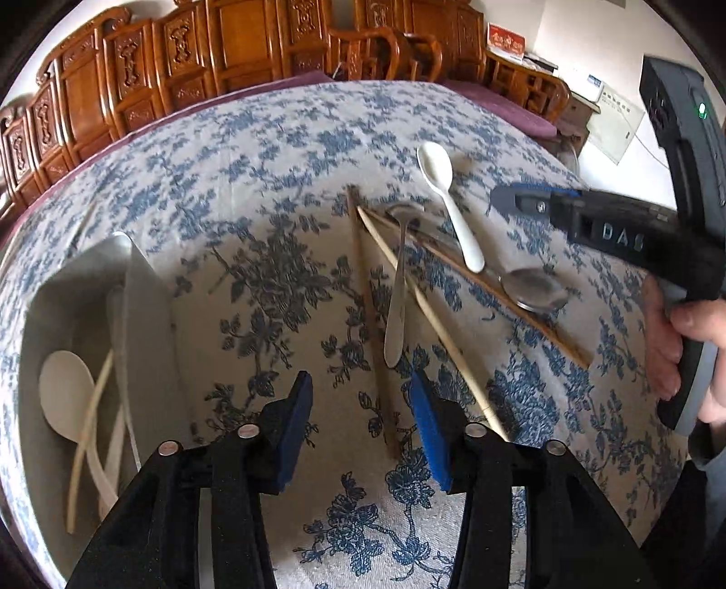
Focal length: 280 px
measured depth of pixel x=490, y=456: 6 cm
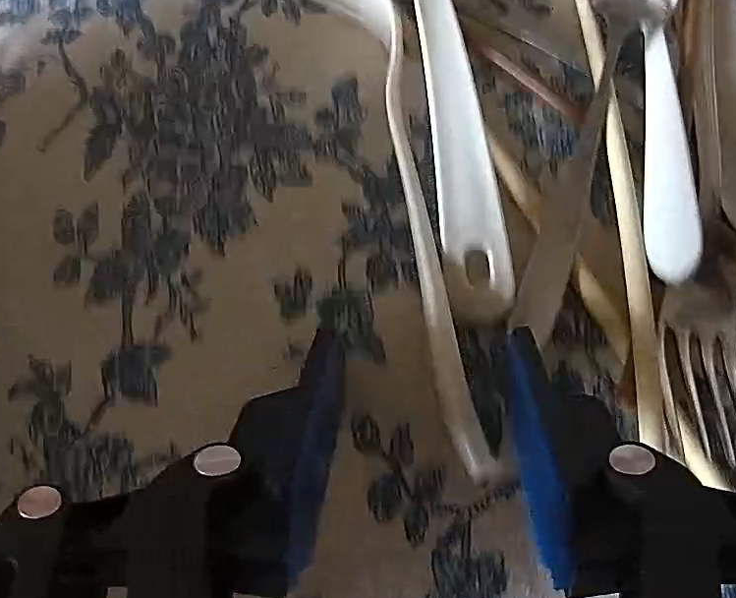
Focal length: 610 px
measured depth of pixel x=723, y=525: 7 cm
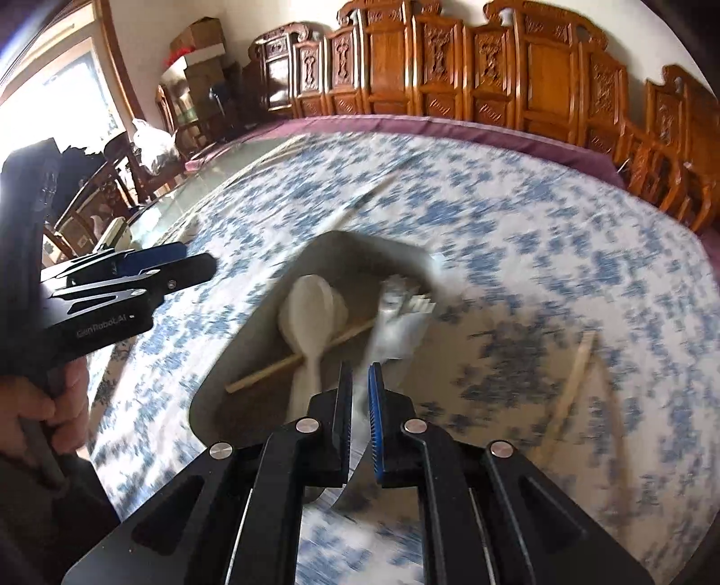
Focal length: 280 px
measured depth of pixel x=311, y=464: 7 cm
